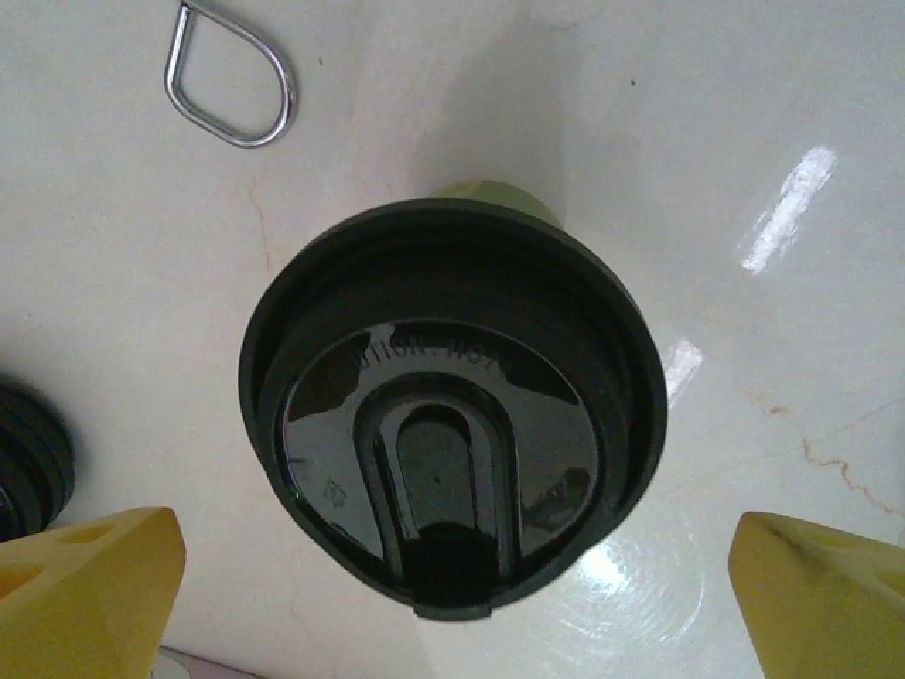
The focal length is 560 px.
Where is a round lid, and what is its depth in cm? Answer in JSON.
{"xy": [454, 395], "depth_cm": 9.5}
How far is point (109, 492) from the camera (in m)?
0.296
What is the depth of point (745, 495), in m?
0.243
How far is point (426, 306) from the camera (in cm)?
9.0
